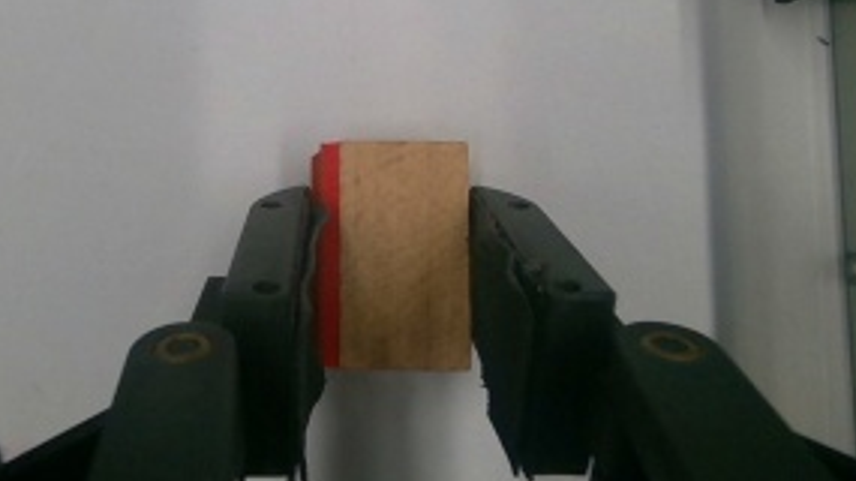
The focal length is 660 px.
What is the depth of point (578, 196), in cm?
11.6
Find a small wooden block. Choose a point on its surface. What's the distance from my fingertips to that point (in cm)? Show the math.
Where the fingertips would meet: pixel (386, 236), depth ≈ 11.2 cm
Small wooden block: pixel (397, 251), depth ≈ 8.7 cm
Ahead = object depth - fingertip depth = 8.7 - 11.2 = -2.5 cm
Right of the fingertips ≈ 0.0 cm
Down from the fingertips ≈ 0.1 cm
Total distance = √(ahead² + right² + down²) = √((-2.5)² + 0.0² + 0.1²) = 2.5 cm
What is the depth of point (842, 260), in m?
0.11
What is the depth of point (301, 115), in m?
0.12
